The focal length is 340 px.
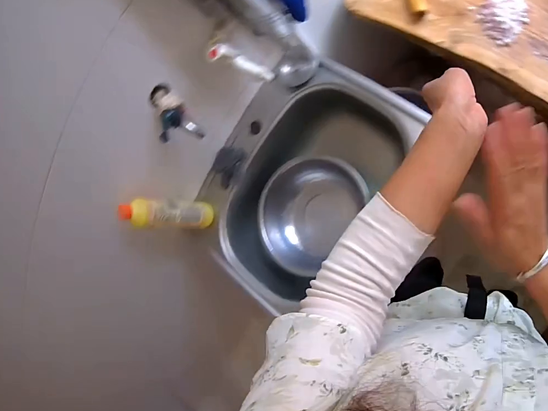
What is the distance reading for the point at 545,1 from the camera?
1.446 feet

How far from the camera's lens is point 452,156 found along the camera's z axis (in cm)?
28.1

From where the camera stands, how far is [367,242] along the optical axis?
30.8 centimetres

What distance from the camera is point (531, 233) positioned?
23.9cm

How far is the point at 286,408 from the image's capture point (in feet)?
0.681

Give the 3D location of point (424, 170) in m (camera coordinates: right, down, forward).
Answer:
(0.138, -0.032, 0.292)

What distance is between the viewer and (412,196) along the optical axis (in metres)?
0.299

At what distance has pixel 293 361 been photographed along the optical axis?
0.248 meters

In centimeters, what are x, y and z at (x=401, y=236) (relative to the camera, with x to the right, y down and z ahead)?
(11.5, 2.9, 29.6)

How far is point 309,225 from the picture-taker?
0.782 meters

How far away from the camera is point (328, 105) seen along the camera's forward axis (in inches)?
28.28

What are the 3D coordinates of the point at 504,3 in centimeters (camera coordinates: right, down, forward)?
(42.1, -39.8, 46.1)
